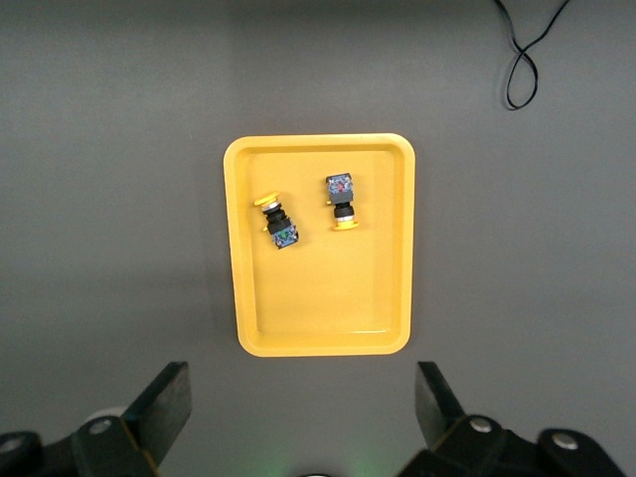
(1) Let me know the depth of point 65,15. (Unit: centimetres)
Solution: 52.0 cm
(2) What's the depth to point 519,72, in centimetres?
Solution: 52.9 cm
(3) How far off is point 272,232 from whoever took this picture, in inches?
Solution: 21.7 in
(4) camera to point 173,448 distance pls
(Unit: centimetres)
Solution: 67.7 cm
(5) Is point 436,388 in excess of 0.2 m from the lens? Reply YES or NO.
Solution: NO
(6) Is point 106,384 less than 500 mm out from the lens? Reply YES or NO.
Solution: NO
